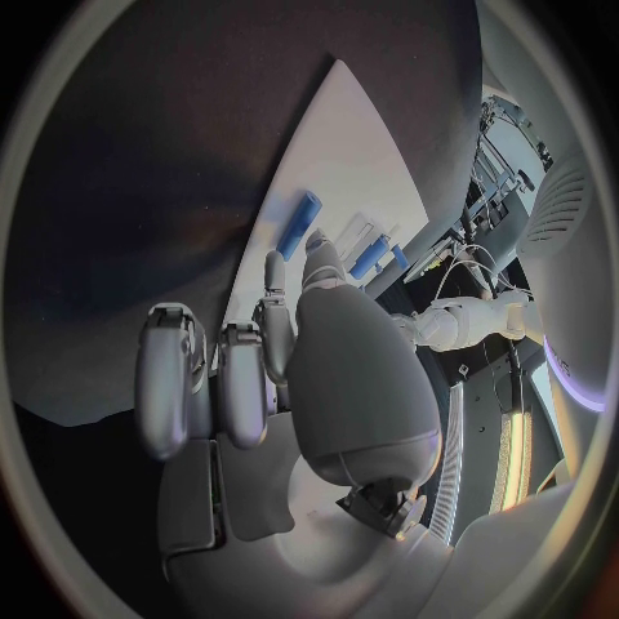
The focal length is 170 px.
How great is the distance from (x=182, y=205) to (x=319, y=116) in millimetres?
89

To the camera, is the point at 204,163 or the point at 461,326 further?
the point at 461,326

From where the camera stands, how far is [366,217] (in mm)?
171

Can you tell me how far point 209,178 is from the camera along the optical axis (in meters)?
0.078

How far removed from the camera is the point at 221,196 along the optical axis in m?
0.090

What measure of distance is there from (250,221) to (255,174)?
3.0 cm

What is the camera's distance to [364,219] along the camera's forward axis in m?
0.170

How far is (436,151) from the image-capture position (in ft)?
0.471

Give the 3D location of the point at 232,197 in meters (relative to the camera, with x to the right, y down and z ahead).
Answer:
(-0.046, -0.056, 0.095)

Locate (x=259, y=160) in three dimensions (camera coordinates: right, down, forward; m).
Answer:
(-0.027, -0.070, 0.086)

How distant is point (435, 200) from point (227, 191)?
0.356 m

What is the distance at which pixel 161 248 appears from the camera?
89 millimetres

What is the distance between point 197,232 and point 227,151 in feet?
0.158

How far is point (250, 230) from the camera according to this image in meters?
0.124

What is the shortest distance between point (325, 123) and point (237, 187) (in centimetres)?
6.2

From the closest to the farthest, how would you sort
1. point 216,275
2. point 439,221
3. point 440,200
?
point 216,275
point 440,200
point 439,221

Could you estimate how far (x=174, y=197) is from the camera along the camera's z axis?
0.239 feet

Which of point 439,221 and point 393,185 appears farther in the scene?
point 439,221

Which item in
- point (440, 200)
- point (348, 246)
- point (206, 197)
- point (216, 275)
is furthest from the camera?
point (440, 200)

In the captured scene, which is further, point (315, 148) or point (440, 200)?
point (440, 200)

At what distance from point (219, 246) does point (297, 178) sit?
0.069 meters

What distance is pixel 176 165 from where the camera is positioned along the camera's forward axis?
0.061m

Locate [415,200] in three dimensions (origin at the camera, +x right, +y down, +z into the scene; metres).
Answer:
(0.169, -0.133, 0.214)
